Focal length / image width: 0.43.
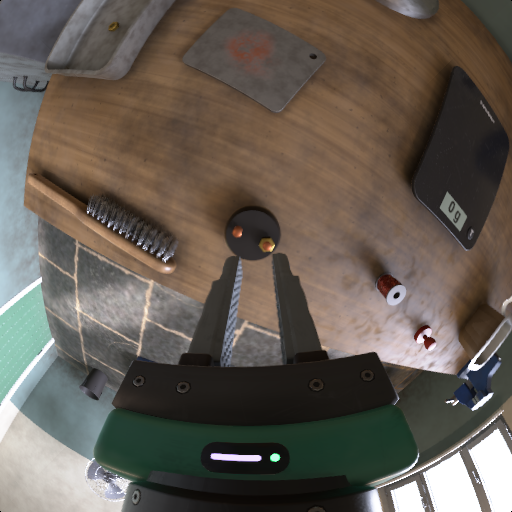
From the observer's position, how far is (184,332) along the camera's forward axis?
1.30 metres

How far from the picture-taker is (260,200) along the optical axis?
211 mm

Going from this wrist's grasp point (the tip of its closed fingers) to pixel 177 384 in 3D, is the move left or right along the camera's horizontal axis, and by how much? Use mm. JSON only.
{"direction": "left", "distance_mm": 23}

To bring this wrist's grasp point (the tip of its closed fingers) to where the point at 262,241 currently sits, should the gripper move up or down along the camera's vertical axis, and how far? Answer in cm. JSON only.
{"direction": "up", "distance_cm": 2.0}

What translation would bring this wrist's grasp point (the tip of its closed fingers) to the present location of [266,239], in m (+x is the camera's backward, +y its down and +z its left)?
(-0.031, -0.022, -0.009)

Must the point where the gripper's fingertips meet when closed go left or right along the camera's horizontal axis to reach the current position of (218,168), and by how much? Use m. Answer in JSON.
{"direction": "left", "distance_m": 0.037}

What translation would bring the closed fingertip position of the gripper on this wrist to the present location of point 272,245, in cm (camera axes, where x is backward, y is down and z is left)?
(-3.3, -1.6, -1.5)

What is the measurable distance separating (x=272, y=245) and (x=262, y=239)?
0.01 metres

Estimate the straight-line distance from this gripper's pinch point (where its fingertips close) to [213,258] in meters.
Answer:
0.08

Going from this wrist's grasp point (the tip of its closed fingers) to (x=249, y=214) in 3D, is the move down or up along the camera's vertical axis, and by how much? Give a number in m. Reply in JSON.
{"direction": "up", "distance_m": 0.045}

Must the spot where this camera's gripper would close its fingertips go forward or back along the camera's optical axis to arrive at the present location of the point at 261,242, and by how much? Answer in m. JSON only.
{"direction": "forward", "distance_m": 0.032}

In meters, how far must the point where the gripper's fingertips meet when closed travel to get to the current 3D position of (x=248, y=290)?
0.09

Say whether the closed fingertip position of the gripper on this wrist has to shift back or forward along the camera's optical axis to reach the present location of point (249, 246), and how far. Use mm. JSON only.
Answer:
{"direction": "forward", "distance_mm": 41}

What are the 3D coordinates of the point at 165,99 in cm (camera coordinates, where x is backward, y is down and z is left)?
(-16.9, -15.9, 9.2)

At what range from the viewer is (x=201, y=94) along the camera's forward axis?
0.17 metres

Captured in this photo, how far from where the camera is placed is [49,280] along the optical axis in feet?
3.90

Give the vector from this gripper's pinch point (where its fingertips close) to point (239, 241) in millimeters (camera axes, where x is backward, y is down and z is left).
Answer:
(-39, -20, 16)

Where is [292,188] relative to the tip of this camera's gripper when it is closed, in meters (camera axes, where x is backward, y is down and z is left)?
(-0.038, -0.073, -0.035)
